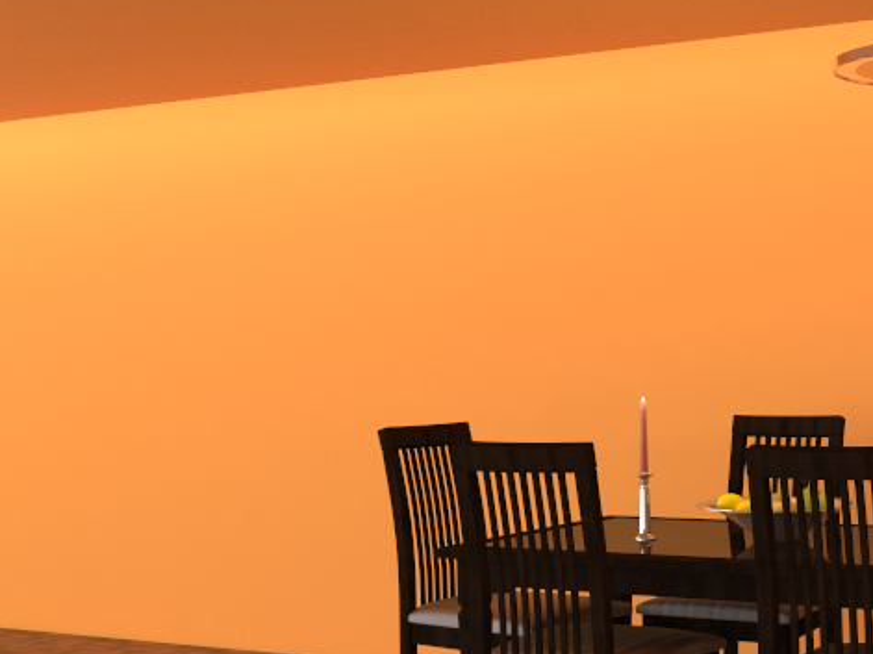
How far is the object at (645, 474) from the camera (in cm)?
332.9
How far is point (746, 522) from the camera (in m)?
3.251
